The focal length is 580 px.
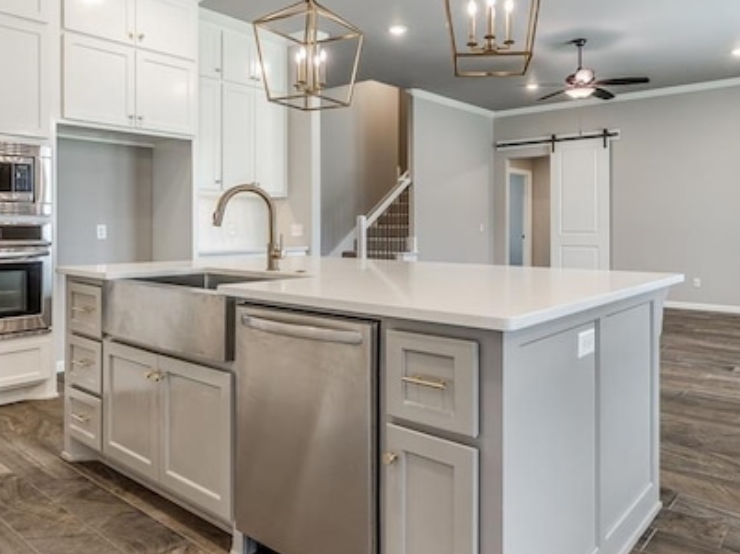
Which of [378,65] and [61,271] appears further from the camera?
[378,65]

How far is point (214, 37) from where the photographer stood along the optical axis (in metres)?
4.70

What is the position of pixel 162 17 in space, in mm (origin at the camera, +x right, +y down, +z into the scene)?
(-1514, -1909, 4167)

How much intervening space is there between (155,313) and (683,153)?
722 cm

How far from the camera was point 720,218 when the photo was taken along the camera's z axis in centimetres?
706

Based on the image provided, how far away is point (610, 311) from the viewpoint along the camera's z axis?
5.95ft

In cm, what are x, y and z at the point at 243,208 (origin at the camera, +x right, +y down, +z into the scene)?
(-110, -61, 511)

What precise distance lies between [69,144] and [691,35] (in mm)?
5529

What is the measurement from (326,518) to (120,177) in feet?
12.8

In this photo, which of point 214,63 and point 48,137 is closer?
point 48,137

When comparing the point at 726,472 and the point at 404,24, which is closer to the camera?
the point at 726,472

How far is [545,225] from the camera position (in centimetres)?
1072

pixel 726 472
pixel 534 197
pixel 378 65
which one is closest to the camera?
pixel 726 472

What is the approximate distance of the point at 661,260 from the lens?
7562 millimetres

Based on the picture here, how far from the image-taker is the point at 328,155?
8027 mm

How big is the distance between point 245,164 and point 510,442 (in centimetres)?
408

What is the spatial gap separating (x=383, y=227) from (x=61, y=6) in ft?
15.5

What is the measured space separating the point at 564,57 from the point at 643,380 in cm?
495

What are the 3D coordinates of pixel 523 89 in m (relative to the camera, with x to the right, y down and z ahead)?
(2.02, -2.47, 7.34)

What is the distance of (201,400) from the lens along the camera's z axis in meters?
2.07

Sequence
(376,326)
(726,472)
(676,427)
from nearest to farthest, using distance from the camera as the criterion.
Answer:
(376,326) < (726,472) < (676,427)

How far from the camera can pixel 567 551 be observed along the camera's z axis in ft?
5.35

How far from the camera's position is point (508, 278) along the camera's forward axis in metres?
2.07
